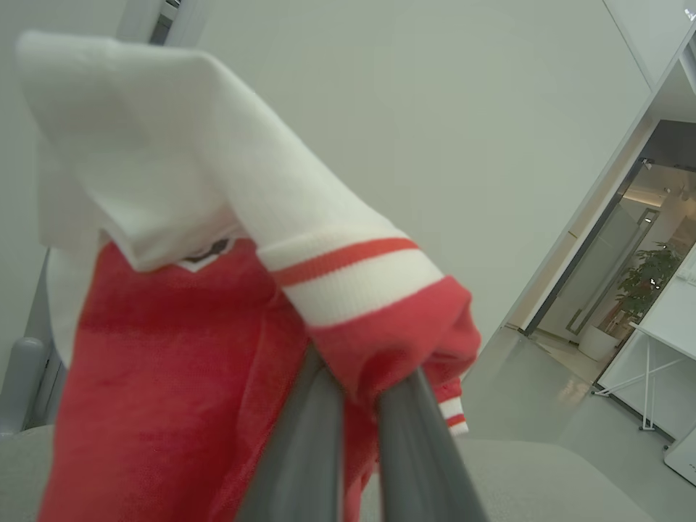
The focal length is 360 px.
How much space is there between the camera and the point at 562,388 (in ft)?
9.075

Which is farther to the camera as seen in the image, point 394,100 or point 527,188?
point 527,188

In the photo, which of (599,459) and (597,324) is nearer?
(599,459)

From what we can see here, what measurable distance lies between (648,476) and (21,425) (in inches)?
113.42

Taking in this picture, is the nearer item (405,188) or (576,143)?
(405,188)

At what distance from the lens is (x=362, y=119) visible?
0.600m

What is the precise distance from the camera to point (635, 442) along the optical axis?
2382mm

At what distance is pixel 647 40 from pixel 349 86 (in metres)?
0.781

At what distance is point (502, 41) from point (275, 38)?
42.3 cm

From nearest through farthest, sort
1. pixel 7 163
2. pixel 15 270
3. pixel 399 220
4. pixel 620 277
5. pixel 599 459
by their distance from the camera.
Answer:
pixel 7 163 → pixel 15 270 → pixel 399 220 → pixel 599 459 → pixel 620 277

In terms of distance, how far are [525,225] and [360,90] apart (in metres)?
0.551

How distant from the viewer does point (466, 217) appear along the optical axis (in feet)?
2.584

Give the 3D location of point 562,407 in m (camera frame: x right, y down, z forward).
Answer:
(1.454, 0.993, 2.392)

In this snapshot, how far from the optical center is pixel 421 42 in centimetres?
58.6

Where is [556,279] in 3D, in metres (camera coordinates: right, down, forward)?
(2.181, 0.196, 3.710)

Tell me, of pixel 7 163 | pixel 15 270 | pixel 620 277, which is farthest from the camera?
pixel 620 277

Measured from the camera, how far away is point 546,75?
28.29 inches

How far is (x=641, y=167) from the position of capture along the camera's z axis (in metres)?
3.585

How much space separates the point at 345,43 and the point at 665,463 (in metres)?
3.197

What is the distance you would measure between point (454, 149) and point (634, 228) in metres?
4.326

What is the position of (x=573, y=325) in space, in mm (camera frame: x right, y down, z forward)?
(2640, 761, 4134)

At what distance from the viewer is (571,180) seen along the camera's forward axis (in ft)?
2.901

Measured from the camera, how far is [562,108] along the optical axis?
0.774 m
